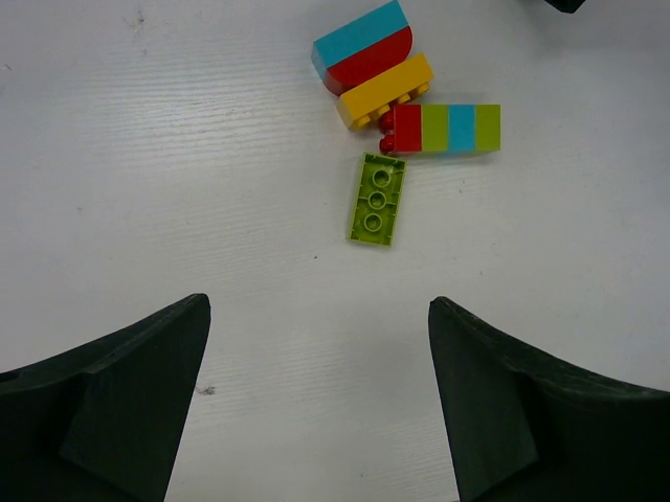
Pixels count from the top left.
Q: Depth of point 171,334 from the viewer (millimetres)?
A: Approximately 115 mm.
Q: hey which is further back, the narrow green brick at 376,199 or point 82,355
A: The narrow green brick at 376,199.
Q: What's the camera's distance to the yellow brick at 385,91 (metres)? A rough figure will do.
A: Approximately 0.27 m.
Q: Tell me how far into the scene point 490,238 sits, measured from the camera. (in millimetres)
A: Approximately 322 mm.
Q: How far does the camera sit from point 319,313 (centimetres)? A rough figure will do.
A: Approximately 31 cm.
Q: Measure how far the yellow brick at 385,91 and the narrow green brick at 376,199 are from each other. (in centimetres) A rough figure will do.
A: Approximately 7 cm.
